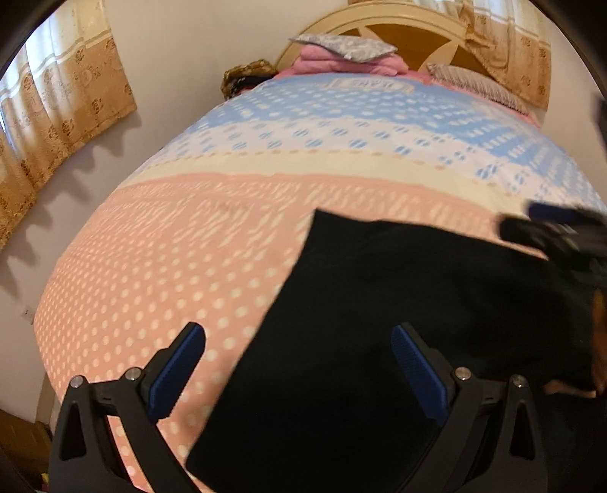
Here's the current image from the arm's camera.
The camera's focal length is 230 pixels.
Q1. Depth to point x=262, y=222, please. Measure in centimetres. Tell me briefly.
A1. The estimated depth of point x=262, y=222 from the camera is 25.3 centimetres.

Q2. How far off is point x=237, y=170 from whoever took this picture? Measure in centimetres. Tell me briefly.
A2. Point x=237, y=170 sits 33.3 centimetres from the camera.

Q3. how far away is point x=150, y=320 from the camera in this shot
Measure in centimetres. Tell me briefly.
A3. Point x=150, y=320 lies at roughly 19.3 centimetres from the camera.

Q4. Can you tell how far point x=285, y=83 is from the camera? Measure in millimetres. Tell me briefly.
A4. Looking through the camera, point x=285, y=83 is about 767 millimetres away.

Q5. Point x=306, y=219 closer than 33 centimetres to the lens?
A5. yes

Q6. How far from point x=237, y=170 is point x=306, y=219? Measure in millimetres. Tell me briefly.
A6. Point x=237, y=170 lies at a distance from point x=306, y=219 of about 162 millimetres.

